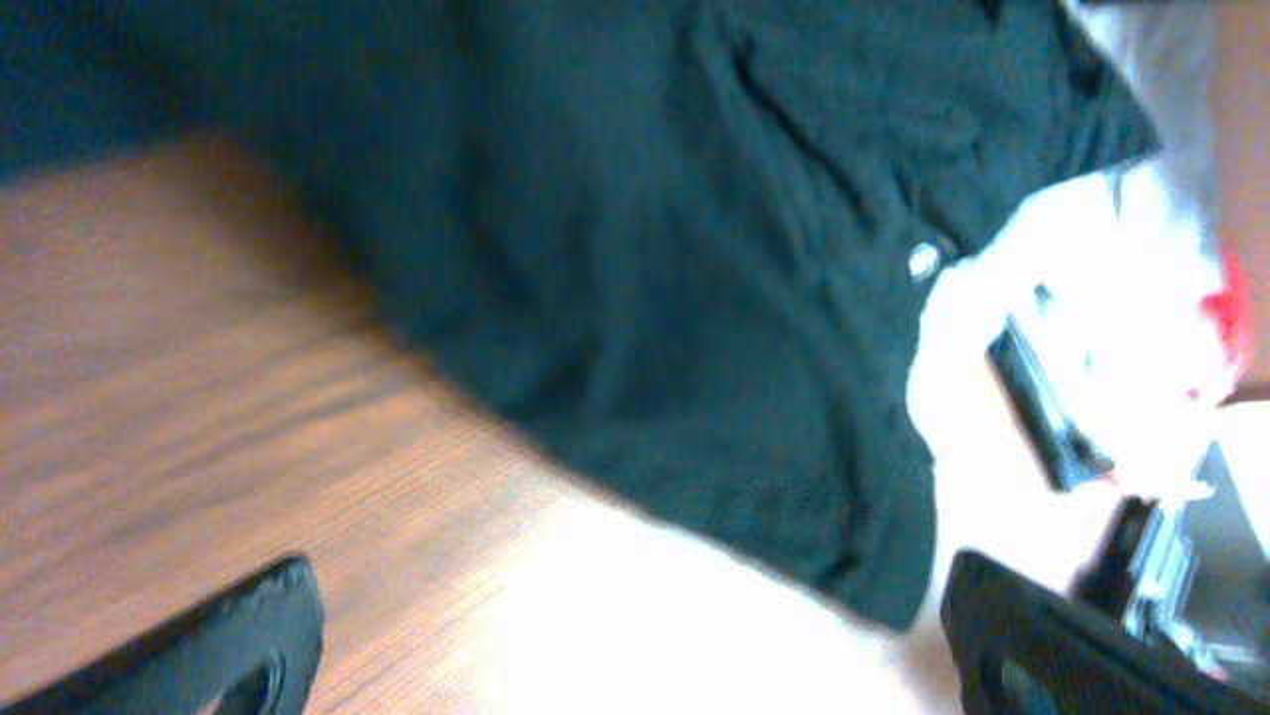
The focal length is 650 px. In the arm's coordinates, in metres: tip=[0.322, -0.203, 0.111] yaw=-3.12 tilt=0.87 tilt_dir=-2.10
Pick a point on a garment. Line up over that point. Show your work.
Garment: at (632, 185)
Where the gripper would land: (419, 553)
Gap right in the image ≈ 0.071 m
Gap up in the image ≈ 0.144 m
Image right, in the arm's axes = (cos(yaw), sin(yaw)) = (cos(-3.12), sin(-3.12)) = (-1.000, -0.022)
Image up, in the arm's axes = (-sin(yaw), cos(yaw)) = (0.022, -1.000)
Move = gap right · image right + gap up · image up = 0.071 · (-1.000, -0.022) + 0.144 · (0.022, -1.000) = (-0.068, -0.146) m
New position = tip + move = (0.322, -0.203) + (-0.068, -0.146) = (0.254, -0.349) m
Distance to move = √((-0.068)² + (-0.146)²) = 0.161 m
Lined up before the move (within 0.02 m)? 0.161 ≥ 0.02, so no
